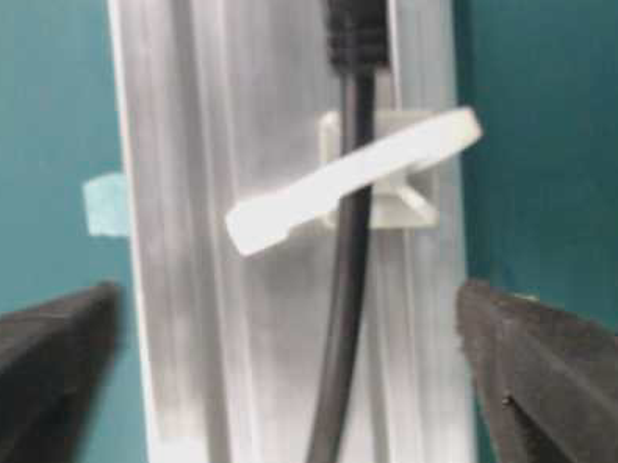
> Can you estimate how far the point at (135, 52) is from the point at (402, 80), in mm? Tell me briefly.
Measured in 3D, the distance from the point at (402, 80) to the point at (135, 52) is 51 mm.
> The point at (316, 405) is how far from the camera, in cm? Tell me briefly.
Seen from the camera, the point at (316, 405) lies at a depth of 17.7 cm.
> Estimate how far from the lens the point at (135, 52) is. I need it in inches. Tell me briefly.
The point at (135, 52) has a depth from the camera of 7.6 in.
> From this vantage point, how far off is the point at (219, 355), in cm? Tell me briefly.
The point at (219, 355) lies at roughly 18.7 cm from the camera.
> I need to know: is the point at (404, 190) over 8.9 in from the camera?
no
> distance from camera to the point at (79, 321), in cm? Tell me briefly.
Seen from the camera, the point at (79, 321) lies at a depth of 13.1 cm.
